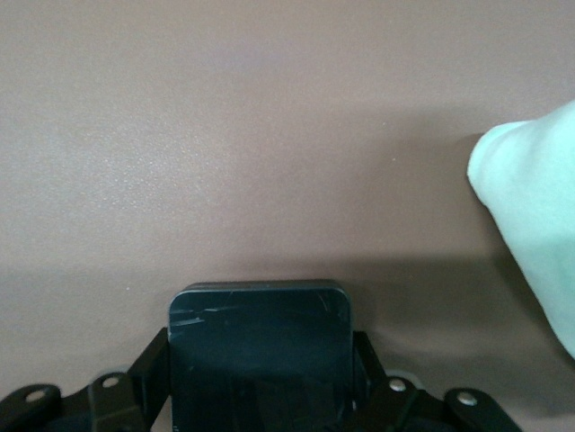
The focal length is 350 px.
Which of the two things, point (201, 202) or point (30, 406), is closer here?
point (30, 406)

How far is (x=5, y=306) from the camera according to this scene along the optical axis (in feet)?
0.485

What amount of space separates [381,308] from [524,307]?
0.209ft

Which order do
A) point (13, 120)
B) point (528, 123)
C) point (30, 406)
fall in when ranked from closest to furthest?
1. point (30, 406)
2. point (528, 123)
3. point (13, 120)

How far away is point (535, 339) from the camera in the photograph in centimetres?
15.2

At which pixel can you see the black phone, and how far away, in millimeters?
(260, 346), 136 millimeters

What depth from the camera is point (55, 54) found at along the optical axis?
0.495 feet

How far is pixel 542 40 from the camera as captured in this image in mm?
155

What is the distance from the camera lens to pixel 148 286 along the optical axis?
149 millimetres

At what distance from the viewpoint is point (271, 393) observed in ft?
0.446

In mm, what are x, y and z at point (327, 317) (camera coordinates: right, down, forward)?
(15, 39, 136)

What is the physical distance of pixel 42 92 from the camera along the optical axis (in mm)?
150

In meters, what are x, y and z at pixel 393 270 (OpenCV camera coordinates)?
(0.045, 0.023, 0.152)

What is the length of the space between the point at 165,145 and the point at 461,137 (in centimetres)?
13.0

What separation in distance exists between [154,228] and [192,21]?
0.304ft

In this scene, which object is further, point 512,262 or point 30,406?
point 512,262

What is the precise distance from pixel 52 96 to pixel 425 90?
164 millimetres

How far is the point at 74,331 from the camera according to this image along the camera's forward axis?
0.486ft
